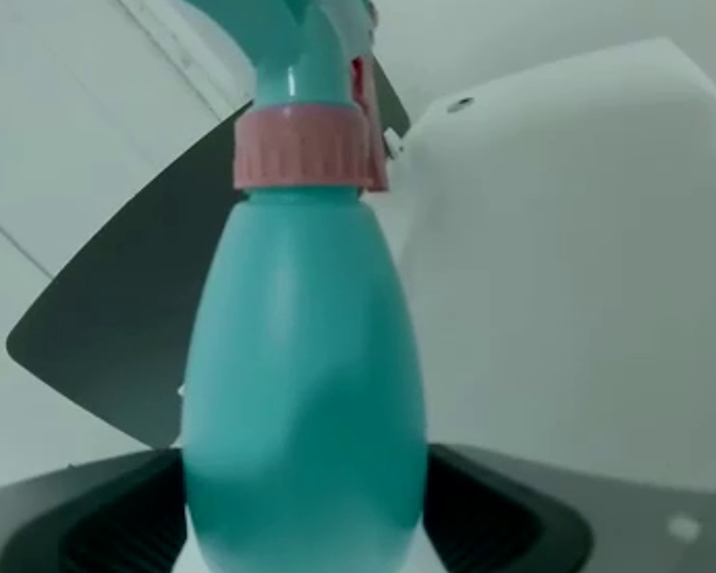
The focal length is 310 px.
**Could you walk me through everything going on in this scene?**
A teal spray bottle with a pink collar and a reddish-pink trigger stands out in the middle, between two dark gripper fingers at the bottom of the view. Behind it are a dark, flat panel with rounded corners and a large pale panel with a small hole near its top edge. The rest of the background is a pale surface crossed by thin lines.

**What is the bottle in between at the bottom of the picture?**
Two dark gripper fingers

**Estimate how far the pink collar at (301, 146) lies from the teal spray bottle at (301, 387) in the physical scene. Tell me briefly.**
approx 4.3 cm

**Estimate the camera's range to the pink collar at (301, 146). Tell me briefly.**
I'd say 5.2 cm.

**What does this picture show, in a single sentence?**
It shows a close view of a teal and pink spray bottle between dark gripper fingers, with pale and dark panels behind it.

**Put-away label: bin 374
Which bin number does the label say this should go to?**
The label says it should go to bin 374.

